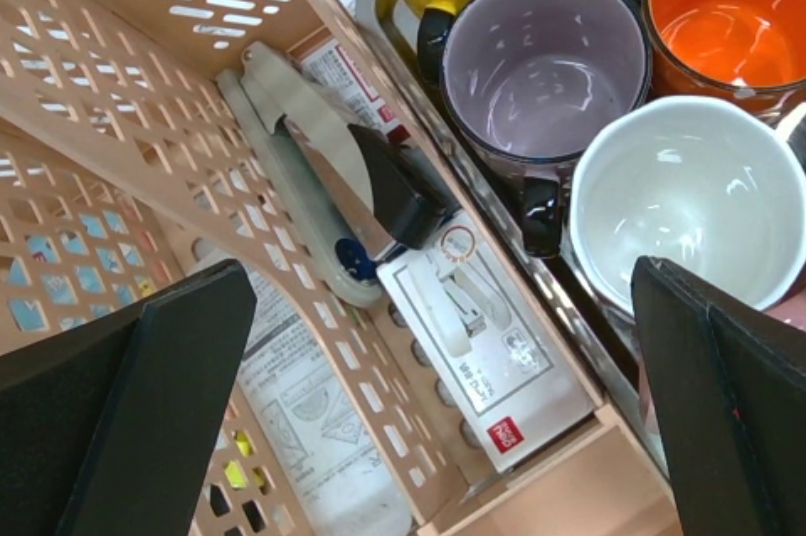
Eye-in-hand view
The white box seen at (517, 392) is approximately 51 millimeters in width.
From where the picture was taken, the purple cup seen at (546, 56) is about 348 millimeters away.
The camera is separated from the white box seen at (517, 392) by 293 millimeters.
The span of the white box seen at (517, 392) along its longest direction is 104 millimeters.
